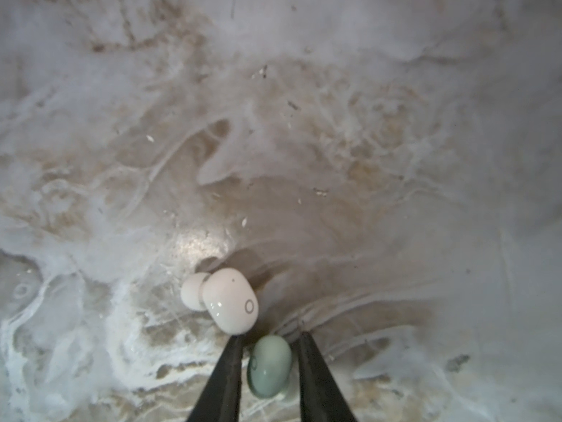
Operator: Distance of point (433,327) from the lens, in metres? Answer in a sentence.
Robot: It's roughly 0.092 m from the lens.
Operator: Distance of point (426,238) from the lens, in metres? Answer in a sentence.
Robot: It's roughly 0.083 m from the lens.
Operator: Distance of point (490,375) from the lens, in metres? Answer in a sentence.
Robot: It's roughly 0.097 m from the lens.
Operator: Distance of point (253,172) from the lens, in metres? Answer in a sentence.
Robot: It's roughly 0.079 m from the lens.
